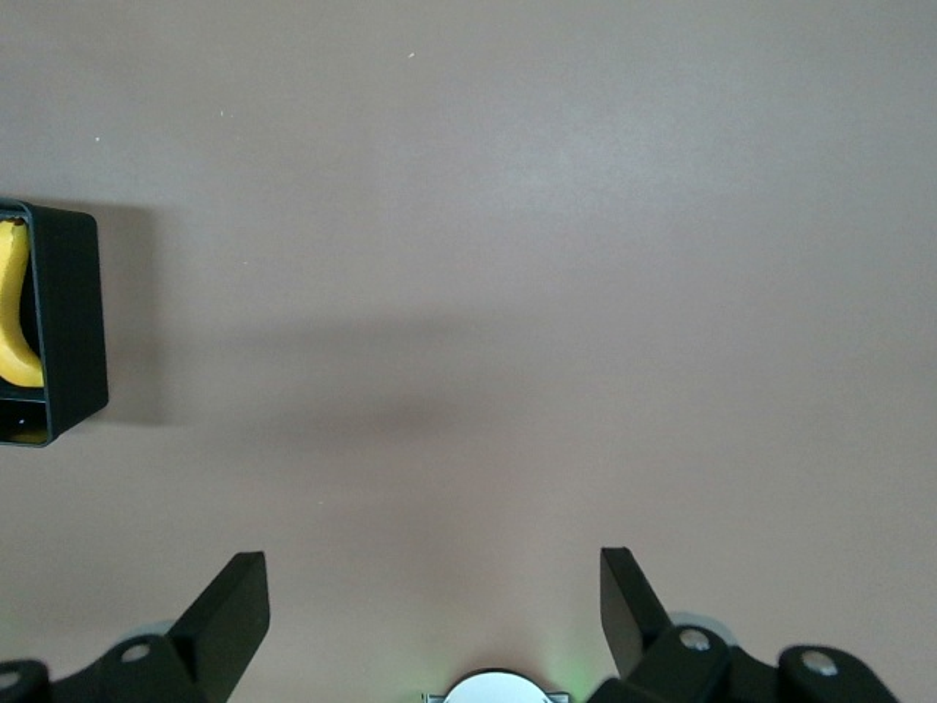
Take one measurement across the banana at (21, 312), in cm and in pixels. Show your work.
Real size ≈ 17.8 cm
Endpoints: (21, 221), (21, 385)
Apparent size = 385 - 221 = 164 px
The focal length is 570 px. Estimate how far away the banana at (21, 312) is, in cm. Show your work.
Distance from the camera = focal length × real size / apparent size = 570 × 17.8 / 164 = 61.9 cm
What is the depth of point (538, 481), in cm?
65.5
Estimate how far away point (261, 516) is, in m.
0.681
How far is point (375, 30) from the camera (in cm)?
56.1
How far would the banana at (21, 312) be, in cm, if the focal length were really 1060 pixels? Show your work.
Distance from the camera = focal length × real size / apparent size = 1060 × 17.8 / 164 = 115.0 cm
